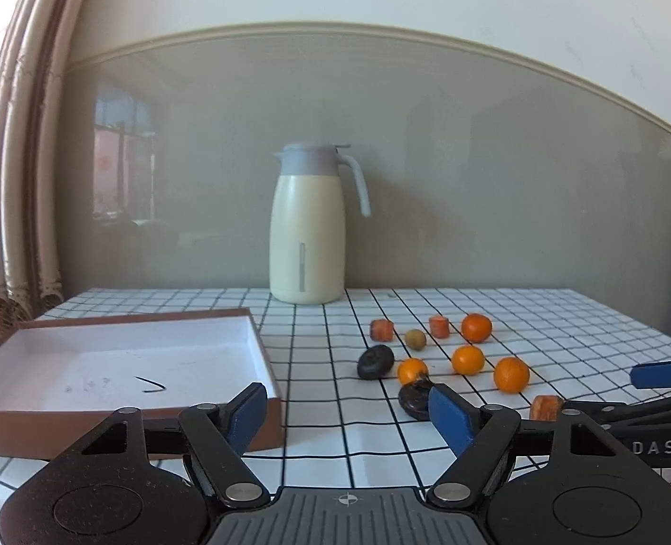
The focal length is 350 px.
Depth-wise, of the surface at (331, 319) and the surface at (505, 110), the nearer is the surface at (331, 319).
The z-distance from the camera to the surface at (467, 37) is 65.7 cm.
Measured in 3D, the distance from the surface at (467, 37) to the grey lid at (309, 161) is 51.8 cm.
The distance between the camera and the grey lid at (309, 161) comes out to 56.5 cm.
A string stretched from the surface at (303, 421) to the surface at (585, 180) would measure 88.5 cm.
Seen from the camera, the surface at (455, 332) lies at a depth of 49.4 cm.
